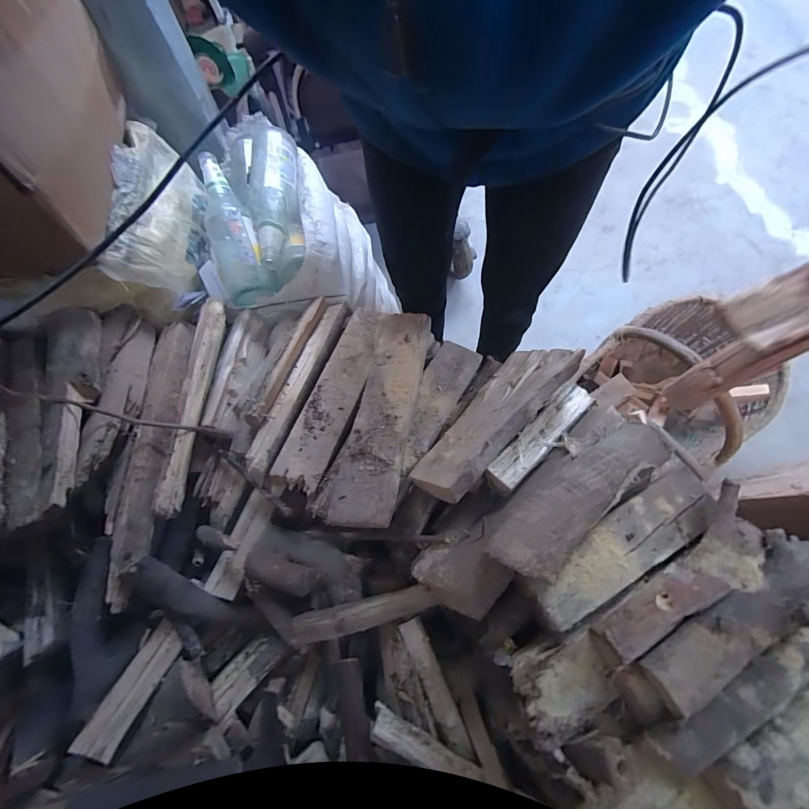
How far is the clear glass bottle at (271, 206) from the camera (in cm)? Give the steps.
Edge pixels: (273, 126), (273, 271)
Actual size ≈ 23.2 cm
Size in pixels = 271 - 126 = 145 px
Focal length ≈ 360 px
Distance from the camera = focal length * actual size / size in pixels = 360 * 23.2 / 145 = 57.6 cm
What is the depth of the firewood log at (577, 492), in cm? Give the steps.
Edge pixels: (644, 424), (507, 567)
Actual size ≈ 21.1 cm
Size in pixels = sqrt((644 - 507)^2 + (567 - 424)^2) = 198 px
Distance from the camera = focal length * actual size / size in pixels = 360 * 21.1 / 198 = 38.4 cm
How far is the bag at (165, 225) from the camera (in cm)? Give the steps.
Edge pixels: (144, 123), (124, 282)
Actual size ≈ 25.0 cm
Size in pixels = sqrt((144 - 124)^2 + (282 - 123)^2) = 160 px
Distance from the camera = focal length * actual size / size in pixels = 360 * 25.0 / 160 = 56.2 cm
